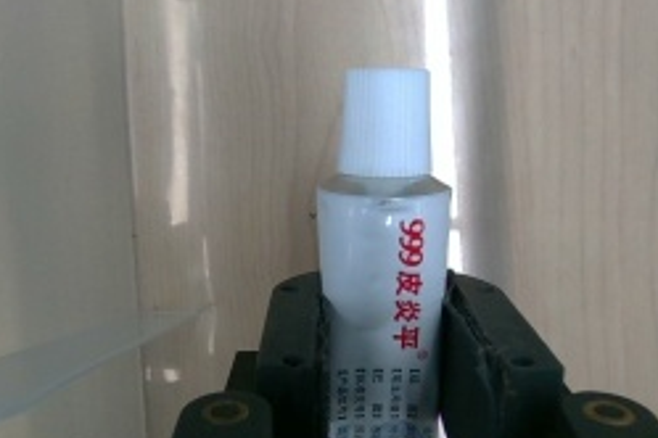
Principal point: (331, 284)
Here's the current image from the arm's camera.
Tell me the x, y and z of the white-capped ointment tube as seen from the camera, in mm, with x right, y down, z forward.
=> [7, -12, 86]
